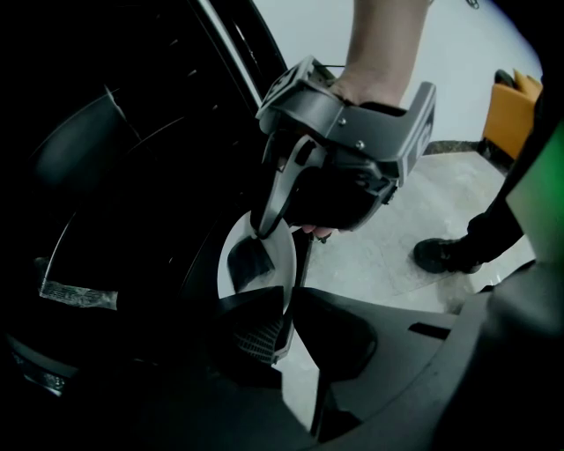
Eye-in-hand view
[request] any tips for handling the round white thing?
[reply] Grip it gently by the rim and keep it steady so it doesn't slip.
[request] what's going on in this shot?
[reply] A hand-held gripper is at a round white object with a dark patch, beside a large dark surface, with someone's leg and black shoe on the pale floor at right.
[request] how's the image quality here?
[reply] dark on the left, a bit soft, strong contrast
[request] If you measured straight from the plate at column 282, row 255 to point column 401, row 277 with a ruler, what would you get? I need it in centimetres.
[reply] Roughly 40.1 cm
